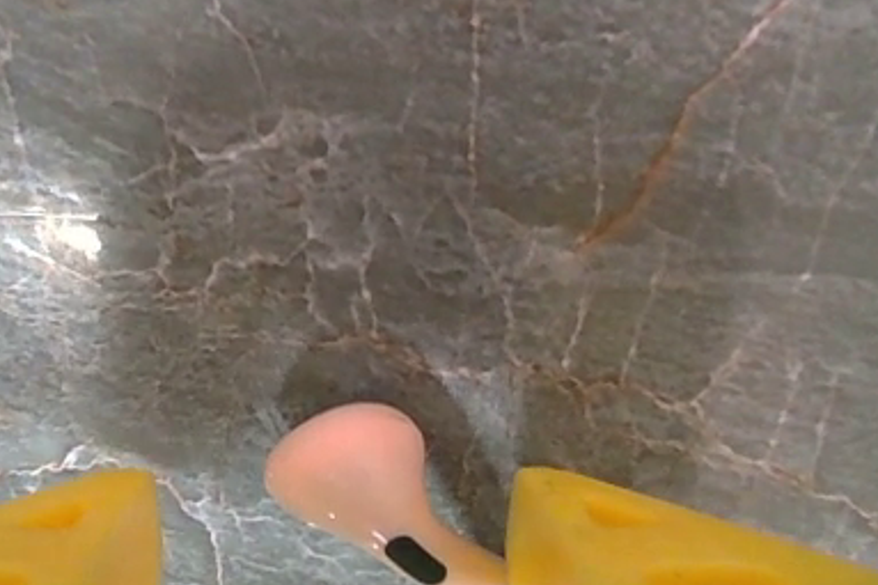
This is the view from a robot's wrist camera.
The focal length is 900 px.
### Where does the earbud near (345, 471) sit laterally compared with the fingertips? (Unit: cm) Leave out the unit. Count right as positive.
0.1

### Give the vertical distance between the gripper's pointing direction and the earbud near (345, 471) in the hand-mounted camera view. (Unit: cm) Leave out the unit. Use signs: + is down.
-0.4

